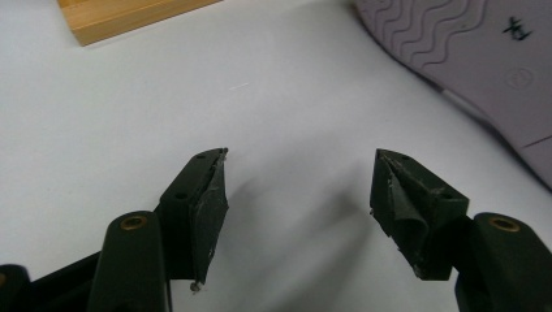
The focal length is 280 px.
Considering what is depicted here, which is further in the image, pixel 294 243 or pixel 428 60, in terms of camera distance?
pixel 428 60

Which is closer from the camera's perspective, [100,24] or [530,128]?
[530,128]

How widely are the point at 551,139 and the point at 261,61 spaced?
127mm

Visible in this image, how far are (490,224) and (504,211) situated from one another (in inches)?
2.78

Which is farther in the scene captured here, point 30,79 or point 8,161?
point 30,79

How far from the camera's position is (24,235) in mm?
102

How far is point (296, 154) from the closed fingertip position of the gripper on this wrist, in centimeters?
1.2

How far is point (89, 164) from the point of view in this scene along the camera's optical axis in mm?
116

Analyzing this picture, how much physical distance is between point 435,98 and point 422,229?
9.7cm

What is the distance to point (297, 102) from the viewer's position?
13.6 cm

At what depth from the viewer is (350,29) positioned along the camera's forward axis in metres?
0.162

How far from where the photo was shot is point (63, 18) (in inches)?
6.20

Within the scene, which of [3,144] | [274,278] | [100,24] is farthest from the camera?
[100,24]

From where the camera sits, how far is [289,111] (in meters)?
0.133

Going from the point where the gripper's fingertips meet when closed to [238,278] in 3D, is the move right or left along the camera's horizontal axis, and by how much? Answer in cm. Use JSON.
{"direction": "left", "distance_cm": 2.3}

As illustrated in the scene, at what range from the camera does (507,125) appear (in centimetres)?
11.8

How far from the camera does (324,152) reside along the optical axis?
0.123m

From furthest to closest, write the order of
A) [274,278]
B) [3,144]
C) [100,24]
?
[100,24] > [3,144] > [274,278]

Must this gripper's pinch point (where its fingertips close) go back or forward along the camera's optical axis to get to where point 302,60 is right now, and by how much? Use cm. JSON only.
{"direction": "forward", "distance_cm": 3.5}

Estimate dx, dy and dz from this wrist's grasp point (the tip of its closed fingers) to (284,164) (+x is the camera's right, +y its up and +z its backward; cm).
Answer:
(-0.6, 0.4, -0.6)

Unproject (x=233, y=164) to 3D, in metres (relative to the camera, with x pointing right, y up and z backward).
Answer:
(-0.018, -0.003, -0.119)

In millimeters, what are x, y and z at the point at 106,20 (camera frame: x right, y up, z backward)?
(-88, 71, -145)

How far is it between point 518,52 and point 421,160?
0.051 m

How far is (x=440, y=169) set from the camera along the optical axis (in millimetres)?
121

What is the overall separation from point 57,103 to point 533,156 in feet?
0.687

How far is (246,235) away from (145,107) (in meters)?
0.077

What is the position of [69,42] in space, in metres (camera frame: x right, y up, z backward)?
(-0.110, 0.061, -0.149)
